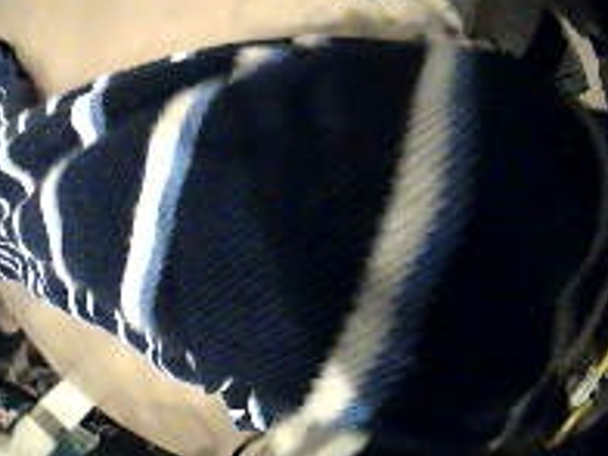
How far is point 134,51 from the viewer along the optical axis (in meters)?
0.086

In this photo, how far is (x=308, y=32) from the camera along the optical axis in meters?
0.087

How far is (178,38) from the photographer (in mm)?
86

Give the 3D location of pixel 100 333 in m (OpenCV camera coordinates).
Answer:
(-0.186, 0.107, 0.155)

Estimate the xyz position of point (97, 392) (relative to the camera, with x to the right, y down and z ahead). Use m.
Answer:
(-0.281, 0.257, 0.207)

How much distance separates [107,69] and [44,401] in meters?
0.609

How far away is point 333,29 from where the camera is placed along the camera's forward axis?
86 mm

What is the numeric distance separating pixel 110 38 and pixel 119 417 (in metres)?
0.482

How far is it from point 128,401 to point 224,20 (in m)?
0.388

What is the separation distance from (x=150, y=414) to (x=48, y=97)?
1.174 ft

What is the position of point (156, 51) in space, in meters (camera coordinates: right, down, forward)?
(-0.069, -0.096, 0.087)

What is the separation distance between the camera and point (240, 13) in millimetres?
84

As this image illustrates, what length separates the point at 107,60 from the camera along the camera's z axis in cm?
8.5

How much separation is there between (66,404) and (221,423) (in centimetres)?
41.8

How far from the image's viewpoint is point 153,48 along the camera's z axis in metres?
0.086

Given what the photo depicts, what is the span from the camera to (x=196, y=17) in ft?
0.271

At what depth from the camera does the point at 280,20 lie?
85 millimetres
